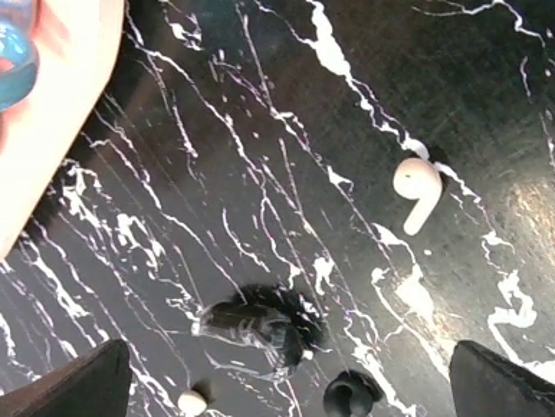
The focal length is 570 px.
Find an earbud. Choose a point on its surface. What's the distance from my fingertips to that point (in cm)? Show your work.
Where the fingertips would meet: at (286, 354), depth ≈ 14.9 cm
Earbud: at (417, 180), depth ≈ 20.9 cm
Forward = object depth − fingertip depth = 20.9 − 14.9 = 6.0 cm
Right of the fingertips ≈ 4.8 cm
Down from the fingertips ≈ -5.6 cm
Straight-line distance = √(forward² + right² + down²) = √(6.0² + 4.8² + (-5.6)²) = 9.5 cm
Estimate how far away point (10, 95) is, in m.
0.24
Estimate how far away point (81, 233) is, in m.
0.40
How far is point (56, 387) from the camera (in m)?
0.11
